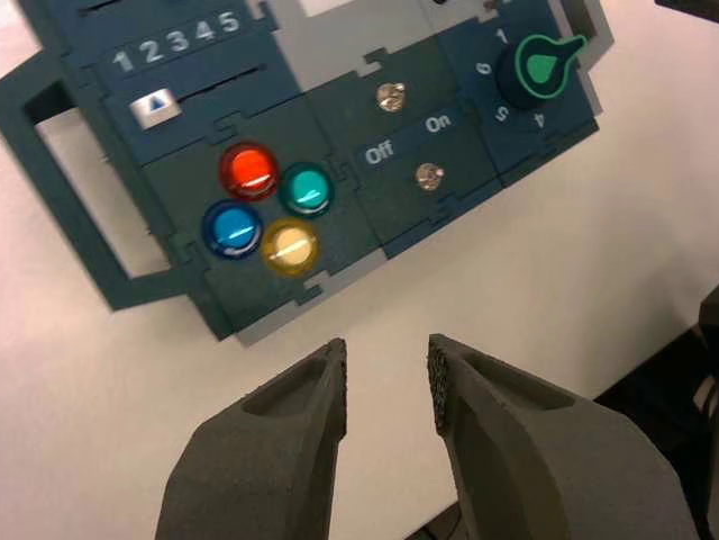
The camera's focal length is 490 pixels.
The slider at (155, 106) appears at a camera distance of 240 millimeters.
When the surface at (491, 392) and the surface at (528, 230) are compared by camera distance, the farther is the surface at (528, 230).
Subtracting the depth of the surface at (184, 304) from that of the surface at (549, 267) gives 118 millimeters.
